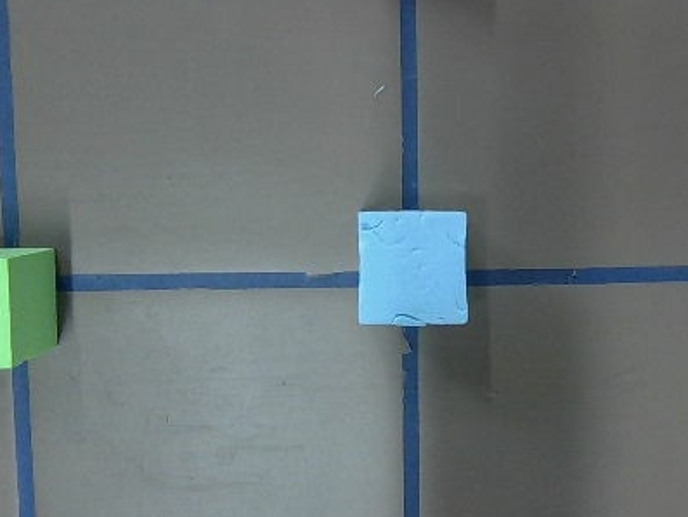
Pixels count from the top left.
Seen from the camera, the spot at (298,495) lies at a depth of 20 in.
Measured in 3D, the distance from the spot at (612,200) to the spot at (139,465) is 13 in.
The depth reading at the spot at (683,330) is 19 in.
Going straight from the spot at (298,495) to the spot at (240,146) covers 8 in.
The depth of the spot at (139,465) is 20 in.
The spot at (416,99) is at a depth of 19 in.
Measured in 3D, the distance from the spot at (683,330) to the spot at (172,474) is 13 in.
